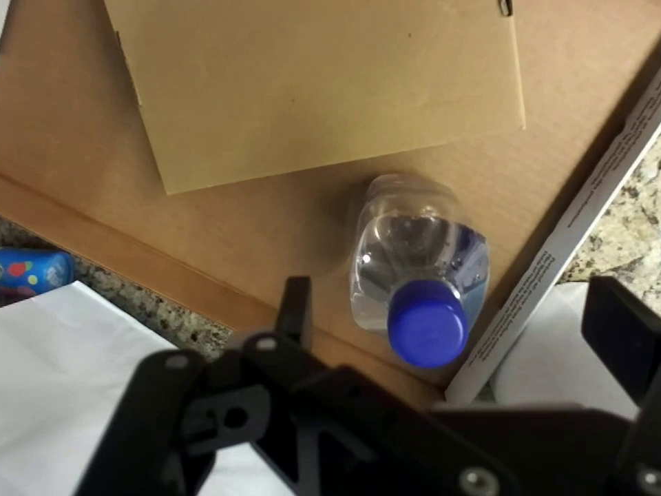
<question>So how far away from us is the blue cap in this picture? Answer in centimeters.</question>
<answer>18.4</answer>
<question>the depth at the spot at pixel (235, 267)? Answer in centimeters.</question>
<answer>37.8</answer>
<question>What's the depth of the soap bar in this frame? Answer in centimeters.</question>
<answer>not in the image</answer>
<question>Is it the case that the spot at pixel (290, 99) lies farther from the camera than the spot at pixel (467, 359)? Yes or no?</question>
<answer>no</answer>
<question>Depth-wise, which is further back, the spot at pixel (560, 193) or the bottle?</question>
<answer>spot at pixel (560, 193)</answer>
